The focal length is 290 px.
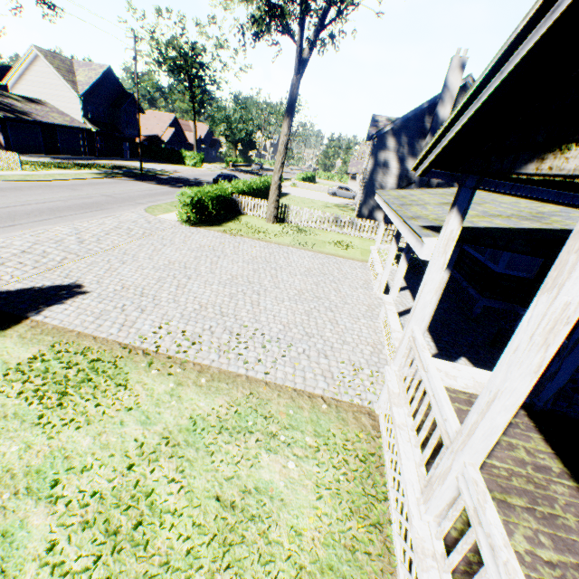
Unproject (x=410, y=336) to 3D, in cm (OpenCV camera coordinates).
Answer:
(207, 82, 497)

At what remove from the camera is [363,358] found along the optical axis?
7379 millimetres

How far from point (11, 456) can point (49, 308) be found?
4231mm

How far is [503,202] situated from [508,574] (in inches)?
363

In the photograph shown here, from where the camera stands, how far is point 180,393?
18.0ft

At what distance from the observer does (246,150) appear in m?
74.6

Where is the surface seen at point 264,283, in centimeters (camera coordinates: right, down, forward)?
(-91, -22, 1061)

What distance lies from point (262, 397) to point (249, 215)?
17070 mm

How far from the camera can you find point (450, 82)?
20281 mm

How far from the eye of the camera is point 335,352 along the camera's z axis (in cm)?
744

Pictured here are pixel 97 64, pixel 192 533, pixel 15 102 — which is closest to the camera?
pixel 192 533

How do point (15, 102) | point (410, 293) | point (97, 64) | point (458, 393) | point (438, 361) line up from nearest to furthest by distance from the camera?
point (458, 393), point (438, 361), point (410, 293), point (15, 102), point (97, 64)

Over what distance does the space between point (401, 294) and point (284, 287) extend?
486 cm

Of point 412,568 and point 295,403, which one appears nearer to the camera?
point 412,568

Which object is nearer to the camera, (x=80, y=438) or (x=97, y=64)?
(x=80, y=438)

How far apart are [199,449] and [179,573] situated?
1495 millimetres

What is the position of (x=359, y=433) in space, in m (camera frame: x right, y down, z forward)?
(1.27, 2.62, 5.26)

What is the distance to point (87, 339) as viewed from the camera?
21.0 feet

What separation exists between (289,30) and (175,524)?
20.2m

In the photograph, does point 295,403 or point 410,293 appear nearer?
point 295,403

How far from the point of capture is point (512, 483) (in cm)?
374

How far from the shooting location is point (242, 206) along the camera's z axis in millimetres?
20516

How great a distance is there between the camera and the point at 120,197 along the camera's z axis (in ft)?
64.5
